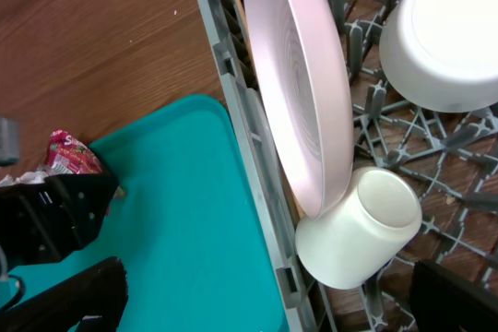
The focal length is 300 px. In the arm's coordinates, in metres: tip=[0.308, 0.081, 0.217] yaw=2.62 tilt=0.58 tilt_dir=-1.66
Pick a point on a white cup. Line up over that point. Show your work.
White cup: at (349, 240)
Where the gripper would land: (313, 228)
Error right in the image ≈ 0.024 m
Error up in the image ≈ -0.006 m
Image right, in the arm's axes = (cos(yaw), sin(yaw)) = (cos(2.62), sin(2.62)) = (-0.867, 0.498)
Image up, in the arm's axes = (-sin(yaw), cos(yaw)) = (-0.498, -0.867)
Move = error right × image right + error up × image up = 0.024 × (-0.867, 0.498) + (-0.006) × (-0.498, -0.867) = (-0.018, 0.017) m
New position = tip + move = (0.308, 0.081) + (-0.018, 0.017) = (0.290, 0.098) m
Distance to move = √((-0.018)² + 0.017²) = 0.025 m
Lined up before the move (within 0.02 m)? 0.025 ≥ 0.02, so no
